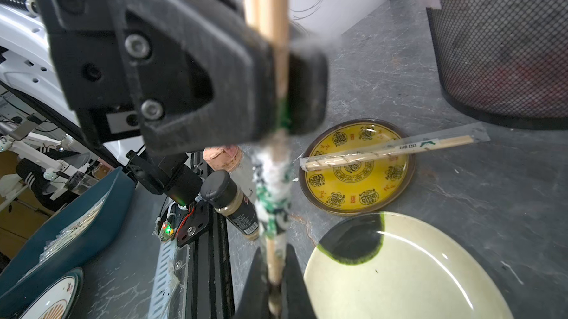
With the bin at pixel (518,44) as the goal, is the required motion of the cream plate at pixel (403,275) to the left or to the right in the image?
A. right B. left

A

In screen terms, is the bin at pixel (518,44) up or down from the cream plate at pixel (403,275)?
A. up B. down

A

